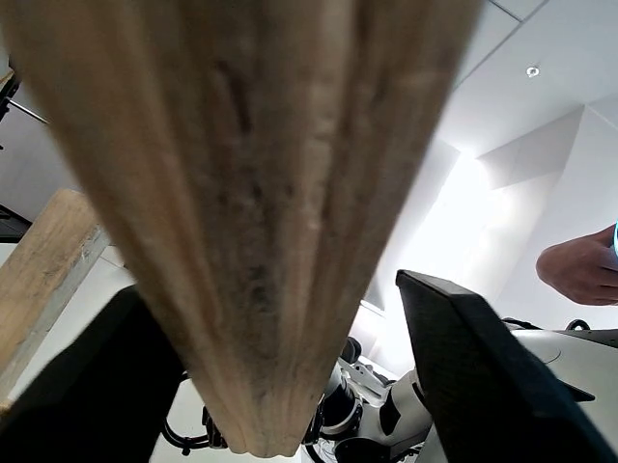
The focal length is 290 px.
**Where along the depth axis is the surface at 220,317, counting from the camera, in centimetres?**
approximately 6.3 centimetres

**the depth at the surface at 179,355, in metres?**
approximately 0.074 metres

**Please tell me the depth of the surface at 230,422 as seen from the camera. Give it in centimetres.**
approximately 10.4 centimetres

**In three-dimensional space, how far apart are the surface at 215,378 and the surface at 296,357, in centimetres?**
approximately 2.4 centimetres

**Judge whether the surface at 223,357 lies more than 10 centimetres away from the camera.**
no

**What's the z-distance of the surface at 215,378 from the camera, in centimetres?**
approximately 8.0 centimetres

